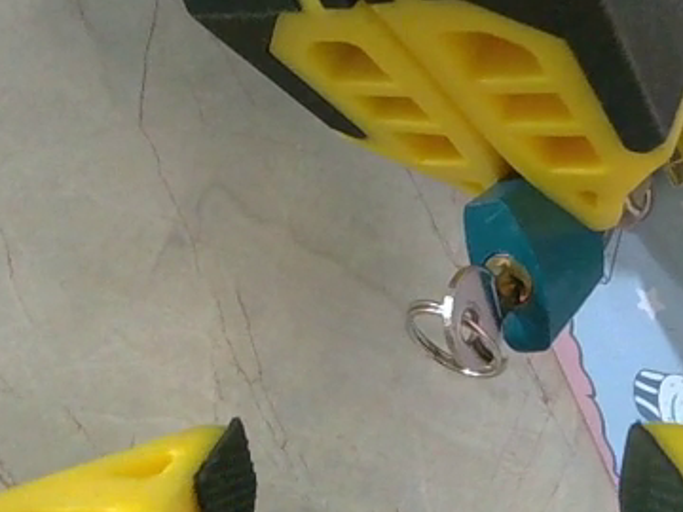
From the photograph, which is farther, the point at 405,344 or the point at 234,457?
the point at 405,344

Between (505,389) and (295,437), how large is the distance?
0.05m

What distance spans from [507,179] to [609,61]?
0.136 feet

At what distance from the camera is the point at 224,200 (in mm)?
150

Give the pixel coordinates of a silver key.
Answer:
(471, 306)

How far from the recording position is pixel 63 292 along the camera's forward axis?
134 mm

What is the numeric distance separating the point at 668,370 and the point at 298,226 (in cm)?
8.0

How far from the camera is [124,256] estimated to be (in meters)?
0.14

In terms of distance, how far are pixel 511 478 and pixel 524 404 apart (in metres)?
0.02

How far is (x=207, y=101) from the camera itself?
152 mm

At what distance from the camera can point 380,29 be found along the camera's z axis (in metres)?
0.08

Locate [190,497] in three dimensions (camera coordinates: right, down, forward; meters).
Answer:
(-0.015, 0.024, 0.079)

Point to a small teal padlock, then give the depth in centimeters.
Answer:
[543,268], 10.6 centimeters

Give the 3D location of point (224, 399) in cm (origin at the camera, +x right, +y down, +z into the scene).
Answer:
(-2.1, 2.6, 14.1)

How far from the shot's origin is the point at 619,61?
0.231ft

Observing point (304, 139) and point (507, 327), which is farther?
point (304, 139)

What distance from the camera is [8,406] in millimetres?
127

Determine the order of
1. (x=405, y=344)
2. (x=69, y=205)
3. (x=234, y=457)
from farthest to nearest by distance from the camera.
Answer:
(x=405, y=344)
(x=69, y=205)
(x=234, y=457)

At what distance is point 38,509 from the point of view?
0.08 metres
